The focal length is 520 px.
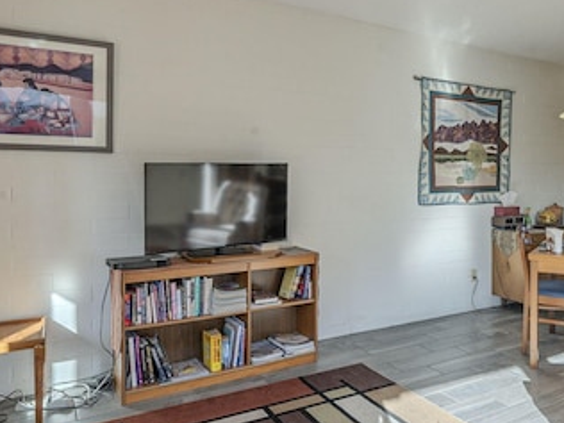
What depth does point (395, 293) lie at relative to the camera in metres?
4.36

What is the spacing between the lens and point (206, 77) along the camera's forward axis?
3607 millimetres

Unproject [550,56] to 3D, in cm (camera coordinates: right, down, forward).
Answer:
(269, -156, 479)

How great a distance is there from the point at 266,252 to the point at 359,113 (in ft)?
4.61

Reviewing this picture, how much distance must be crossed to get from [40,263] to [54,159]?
1.94 ft

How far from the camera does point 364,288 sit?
423cm

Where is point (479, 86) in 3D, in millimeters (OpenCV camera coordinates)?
(1857, -1175, 4626)

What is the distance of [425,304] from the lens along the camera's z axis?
4.50 metres

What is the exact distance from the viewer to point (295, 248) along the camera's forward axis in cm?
373

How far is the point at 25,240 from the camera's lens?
3256 millimetres

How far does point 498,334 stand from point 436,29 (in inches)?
101

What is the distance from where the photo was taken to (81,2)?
10.8 ft

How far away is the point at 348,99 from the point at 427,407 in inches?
92.8

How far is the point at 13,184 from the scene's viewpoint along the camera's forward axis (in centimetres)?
322

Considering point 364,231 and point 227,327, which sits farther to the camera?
point 364,231

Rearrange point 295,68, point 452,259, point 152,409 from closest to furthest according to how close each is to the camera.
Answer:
1. point 152,409
2. point 295,68
3. point 452,259

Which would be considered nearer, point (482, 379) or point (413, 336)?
point (482, 379)

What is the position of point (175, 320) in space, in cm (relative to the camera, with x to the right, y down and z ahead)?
(-57, 62, 320)

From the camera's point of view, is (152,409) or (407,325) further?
(407,325)

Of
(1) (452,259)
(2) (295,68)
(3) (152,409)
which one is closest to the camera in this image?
(3) (152,409)

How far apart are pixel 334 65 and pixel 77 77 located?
5.79ft

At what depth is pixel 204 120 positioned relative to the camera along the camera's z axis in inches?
143

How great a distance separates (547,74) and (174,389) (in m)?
4.55
